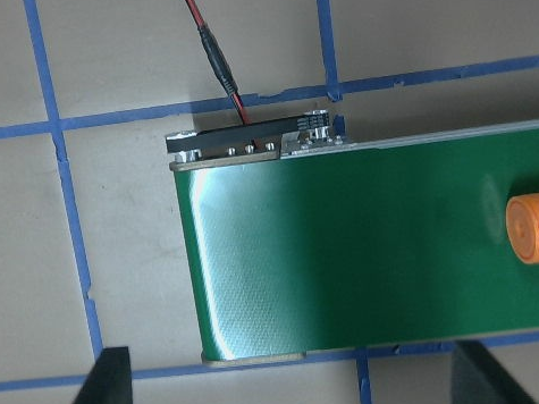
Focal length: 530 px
Ignoring left-right and up-down, how far ahead of the fingers along the gripper's axis is the green tray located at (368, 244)? Answer in a sentence.
Answer:
In the gripper's forward direction, the gap from the tips to the green tray measures 22.5cm.
teleop check: sideways distance from claw to the green tray? Answer in a sentence.
Answer:
The TCP must translate sideways to align with the green tray, by 7.5cm to the right.
